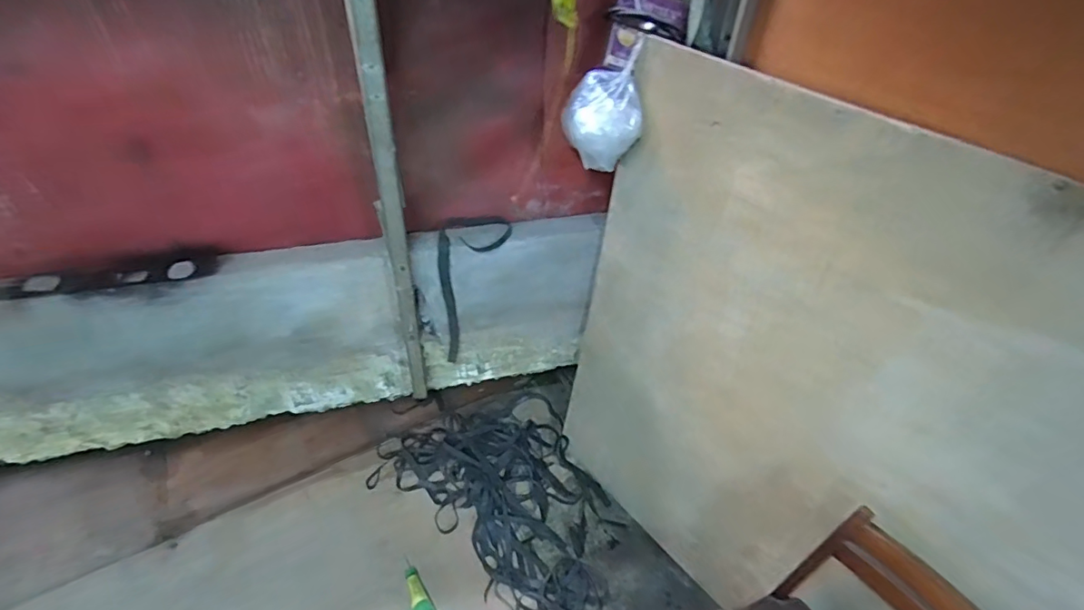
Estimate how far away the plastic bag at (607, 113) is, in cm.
96.3
